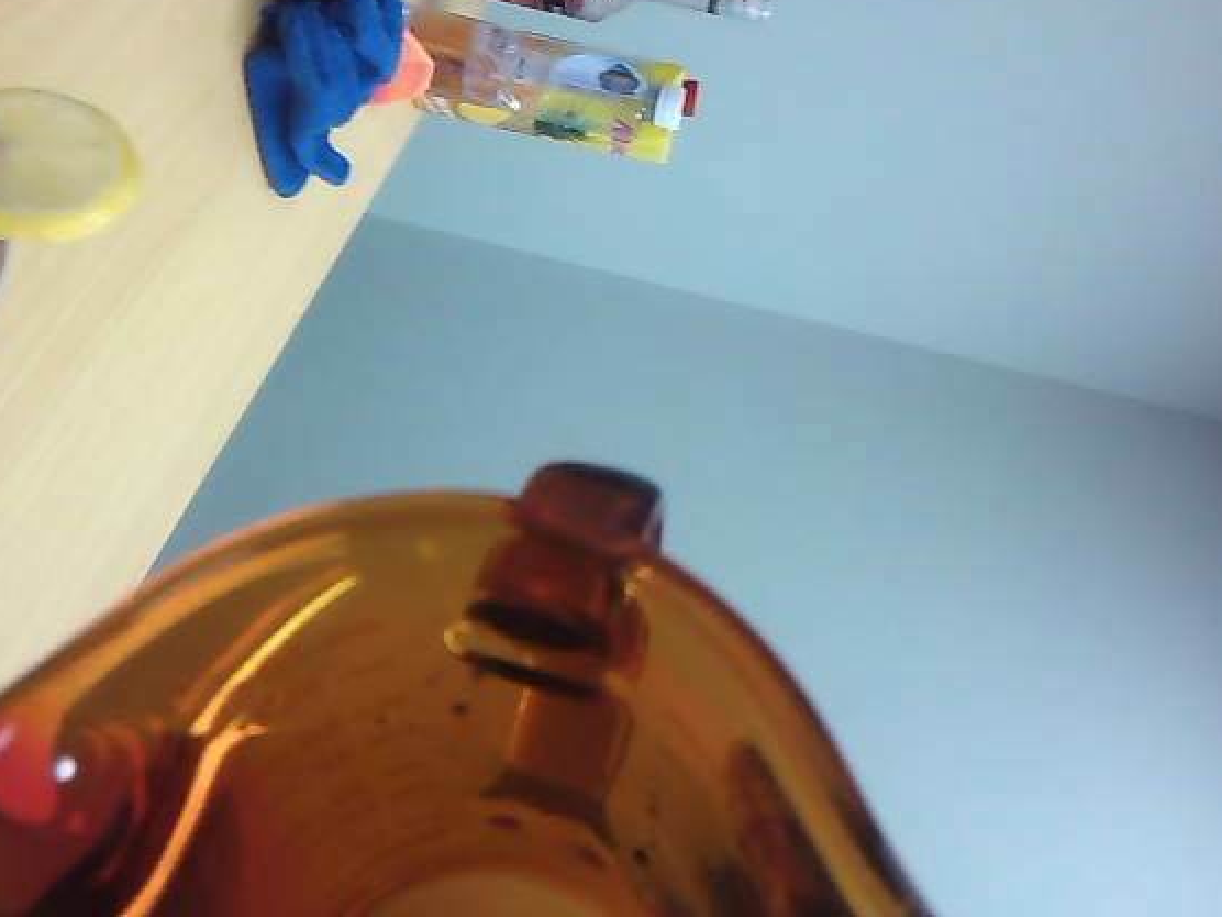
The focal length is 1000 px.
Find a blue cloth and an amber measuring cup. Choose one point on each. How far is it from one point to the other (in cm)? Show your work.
Blue cloth: at (326, 49), depth ≈ 55.8 cm
Amber measuring cup: at (440, 702), depth ≈ 8.5 cm
Offset across the image ≈ 24.6 cm
Depth offset = 55.8 - 8.5 = 47.3 cm
Straight-line distance = sqrt(offset across the image^2 + depth offset^2) = sqrt(24.6^2 + 47.3^2) = 53.3 cm
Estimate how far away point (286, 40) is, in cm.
55.4
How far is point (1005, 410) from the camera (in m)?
2.335
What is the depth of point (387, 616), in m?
0.079
